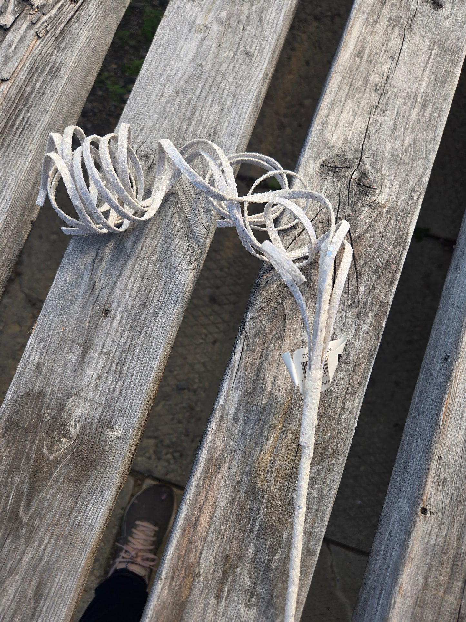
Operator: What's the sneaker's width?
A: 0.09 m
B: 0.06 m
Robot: A
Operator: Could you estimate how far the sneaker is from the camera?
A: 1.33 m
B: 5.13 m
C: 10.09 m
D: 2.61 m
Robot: A
